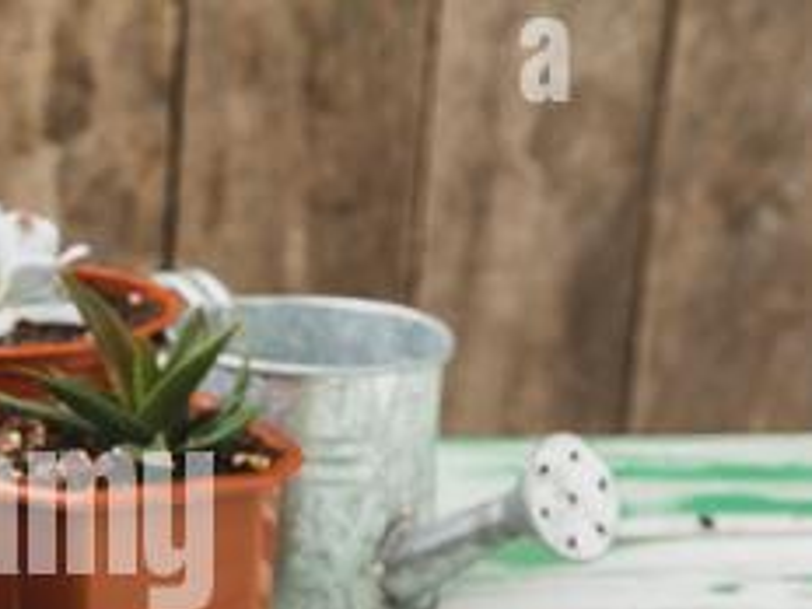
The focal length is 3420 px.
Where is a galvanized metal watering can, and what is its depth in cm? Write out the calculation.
Location: (383, 463)
Edge pixels: (194, 274), (582, 561)
Size in the image = √((582 - 194)² + (561 - 274)²) = 483 px
Actual size ≈ 13.6 cm
Depth = focal length × actual size / size in the image = 3420 × 13.6 / 483 = 96.3 cm
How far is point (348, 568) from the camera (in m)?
0.965
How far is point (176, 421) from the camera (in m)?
0.902
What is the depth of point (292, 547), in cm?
96.6
